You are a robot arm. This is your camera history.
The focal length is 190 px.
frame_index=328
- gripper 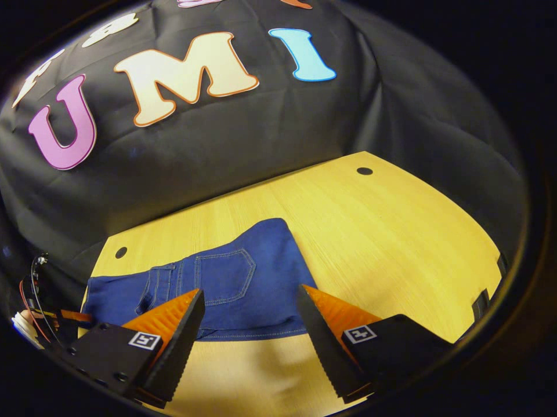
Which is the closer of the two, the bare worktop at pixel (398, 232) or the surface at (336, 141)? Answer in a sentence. The bare worktop at pixel (398, 232) is the nearer one.
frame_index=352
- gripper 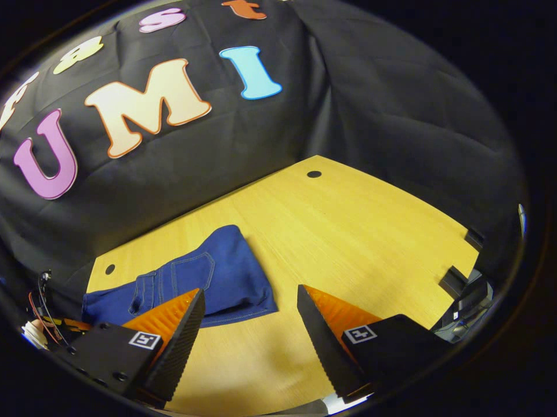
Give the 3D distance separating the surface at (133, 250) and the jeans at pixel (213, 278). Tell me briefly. About 411 millimeters apart.
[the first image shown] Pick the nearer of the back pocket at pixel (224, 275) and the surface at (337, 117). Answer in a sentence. The back pocket at pixel (224, 275) sits closer.
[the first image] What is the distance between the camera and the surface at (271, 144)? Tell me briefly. 537 millimeters or so.
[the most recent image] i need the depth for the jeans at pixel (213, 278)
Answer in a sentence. Its depth is about 345 millimeters.
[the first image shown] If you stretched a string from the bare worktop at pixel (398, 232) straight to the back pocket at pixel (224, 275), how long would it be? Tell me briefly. roughly 392 millimeters
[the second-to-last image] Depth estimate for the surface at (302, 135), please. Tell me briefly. 561 millimeters.
